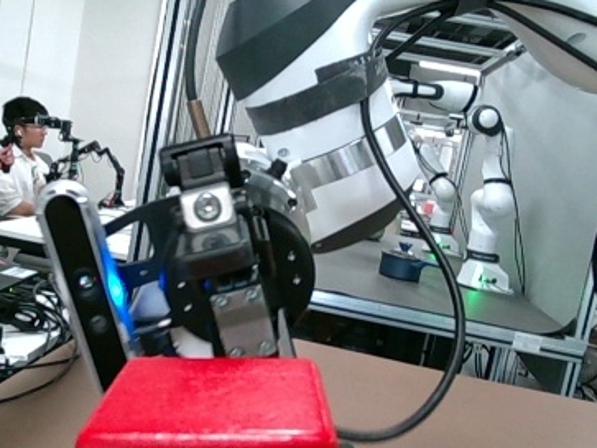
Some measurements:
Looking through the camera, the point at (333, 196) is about 41.4 cm away.
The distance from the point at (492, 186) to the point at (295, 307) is 237.6 cm.
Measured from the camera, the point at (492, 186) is 256.7 cm away.
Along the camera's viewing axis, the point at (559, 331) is 199.0 cm out.
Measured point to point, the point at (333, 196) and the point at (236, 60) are 10.7 cm apart.
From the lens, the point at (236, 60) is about 40.9 cm away.
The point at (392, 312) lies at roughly 194.5 cm from the camera.
